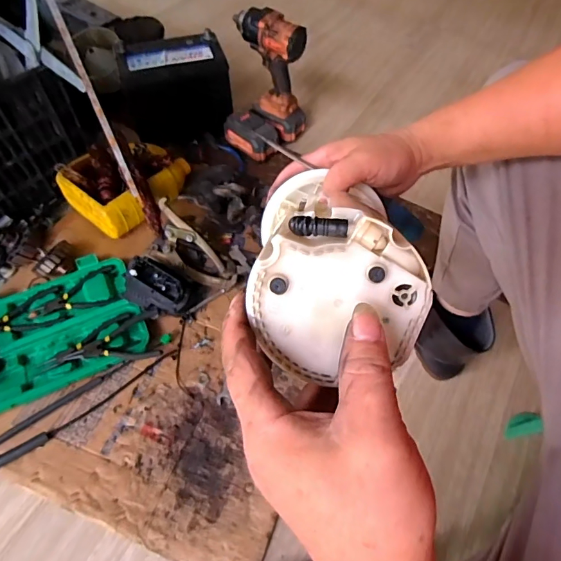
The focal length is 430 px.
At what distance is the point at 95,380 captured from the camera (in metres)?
0.753

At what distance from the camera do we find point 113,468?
2.264 ft

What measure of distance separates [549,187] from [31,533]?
2.696ft

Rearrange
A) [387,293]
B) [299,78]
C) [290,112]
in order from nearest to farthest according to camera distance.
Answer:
[387,293] → [290,112] → [299,78]

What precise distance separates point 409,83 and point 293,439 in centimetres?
131.9

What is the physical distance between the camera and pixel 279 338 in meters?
0.233

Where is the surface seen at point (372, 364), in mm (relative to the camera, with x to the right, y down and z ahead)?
(41, 36, 188)

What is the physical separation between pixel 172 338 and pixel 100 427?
0.176 metres

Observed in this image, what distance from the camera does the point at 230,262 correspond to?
32.59 inches

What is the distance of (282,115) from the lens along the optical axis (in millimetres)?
1021

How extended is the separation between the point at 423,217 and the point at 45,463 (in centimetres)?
83.8

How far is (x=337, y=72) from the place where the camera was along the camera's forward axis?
4.085 feet

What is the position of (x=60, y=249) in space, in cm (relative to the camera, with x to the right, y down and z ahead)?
(-42.5, -6.3, 84.8)

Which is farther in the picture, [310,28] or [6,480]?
[310,28]

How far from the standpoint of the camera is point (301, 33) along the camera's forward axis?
2.848 feet

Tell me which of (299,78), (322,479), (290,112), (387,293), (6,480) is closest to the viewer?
(322,479)

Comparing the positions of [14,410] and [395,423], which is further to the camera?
[14,410]

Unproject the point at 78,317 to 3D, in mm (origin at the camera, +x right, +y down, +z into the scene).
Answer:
(-368, 65, 804)

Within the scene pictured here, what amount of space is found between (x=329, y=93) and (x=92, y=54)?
628 millimetres

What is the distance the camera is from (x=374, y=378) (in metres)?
0.182

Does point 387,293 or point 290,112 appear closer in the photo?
point 387,293

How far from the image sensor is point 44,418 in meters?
0.725

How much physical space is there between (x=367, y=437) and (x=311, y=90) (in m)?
1.197
